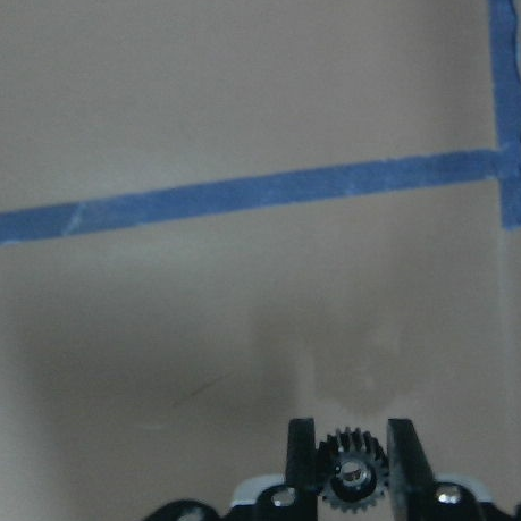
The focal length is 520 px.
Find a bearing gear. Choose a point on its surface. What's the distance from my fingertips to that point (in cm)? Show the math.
Where the fingertips would meet: pixel (350, 451), depth: about 16.0 cm
Bearing gear: pixel (350, 459), depth: about 15.4 cm
Forward = object depth - fingertip depth = 15.4 - 16.0 = -0.6 cm
Right of the fingertips: about -0.1 cm
Down from the fingertips: about 0.0 cm
Straight-line distance = sqrt(forward^2 + right^2 + down^2) = sqrt((-0.6)^2 + (-0.1)^2 + 0.0^2) = 0.6 cm
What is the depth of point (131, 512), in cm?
20.1
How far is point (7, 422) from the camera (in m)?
0.192
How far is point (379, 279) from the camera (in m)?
0.186
